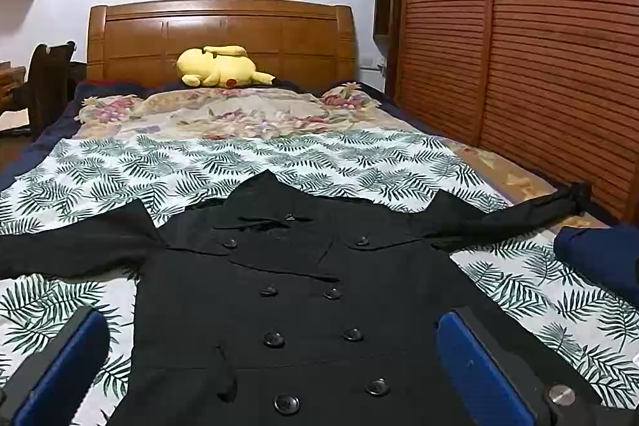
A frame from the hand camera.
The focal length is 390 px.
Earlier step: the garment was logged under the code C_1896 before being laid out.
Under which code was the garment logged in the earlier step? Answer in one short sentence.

The garment was logged under the code C_1896.

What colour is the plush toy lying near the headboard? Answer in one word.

Yellow

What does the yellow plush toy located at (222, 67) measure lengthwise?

roughly 0.395 metres

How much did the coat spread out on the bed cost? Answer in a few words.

Can't tell from the photo.

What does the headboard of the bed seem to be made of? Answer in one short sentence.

The headboard seems to be made of wood.

